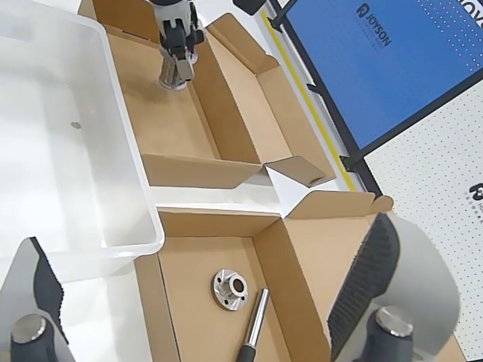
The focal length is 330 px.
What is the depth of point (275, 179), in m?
0.63
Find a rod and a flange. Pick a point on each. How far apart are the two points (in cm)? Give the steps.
Rod: at (248, 352), depth: about 37.7 cm
Flange: at (230, 290), depth: about 41.1 cm
Gap across the image: about 6.5 cm
Depth gap = 41.1 - 37.7 = 3.4 cm
Total distance = sqrt(gap across the image^2 + depth gap^2) = sqrt(6.5^2 + 3.4^2) = 7.3 cm
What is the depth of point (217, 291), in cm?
40.6
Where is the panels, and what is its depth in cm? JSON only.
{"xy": [444, 172], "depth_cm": 188.6}
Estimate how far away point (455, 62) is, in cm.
185.2
